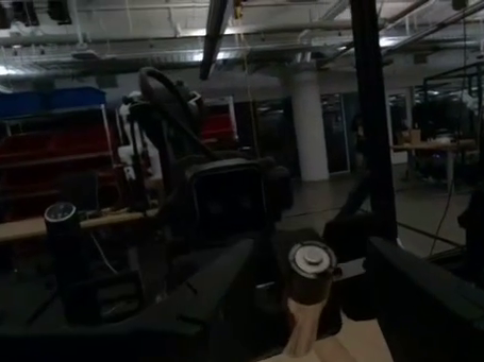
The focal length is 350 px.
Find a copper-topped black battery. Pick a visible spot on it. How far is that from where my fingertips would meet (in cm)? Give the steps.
Where the fingertips would meet: pixel (315, 254), depth ~ 11.0 cm
Copper-topped black battery: pixel (313, 260), depth ~ 9.0 cm
Ahead = object depth - fingertip depth = 9.0 - 11.0 = -2.0 cm
Right of the fingertips ~ -0.2 cm
Down from the fingertips ~ -0.2 cm
Distance = sqrt(ahead**2 + right**2 + down**2) = sqrt((-2.0)**2 + (-0.2)**2 + (-0.2)**2) = 2.0 cm
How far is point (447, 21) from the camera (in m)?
4.94
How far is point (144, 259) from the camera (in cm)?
301.8
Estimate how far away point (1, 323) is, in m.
2.61
